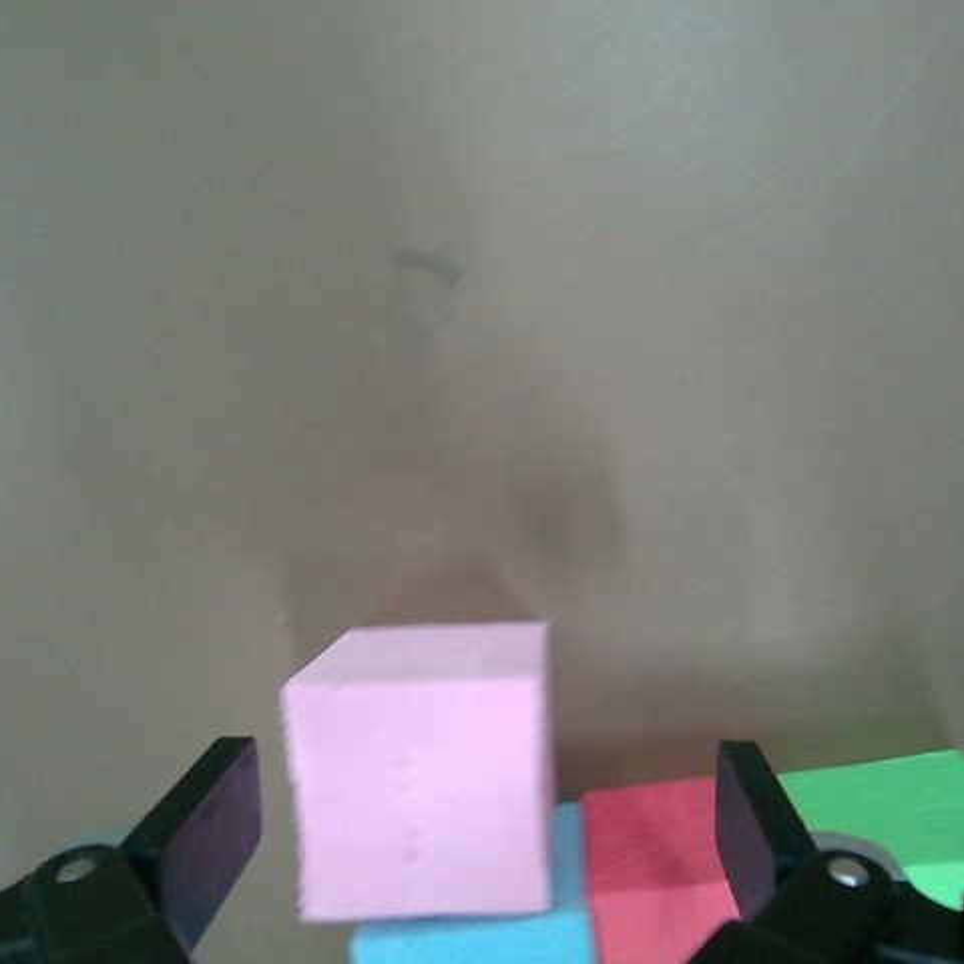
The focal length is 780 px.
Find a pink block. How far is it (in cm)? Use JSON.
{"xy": [416, 724], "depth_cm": 18.4}
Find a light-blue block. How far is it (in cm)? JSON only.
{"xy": [555, 934], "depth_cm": 19.1}
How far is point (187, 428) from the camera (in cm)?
24.4
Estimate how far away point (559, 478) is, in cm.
24.1
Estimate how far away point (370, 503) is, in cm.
24.3
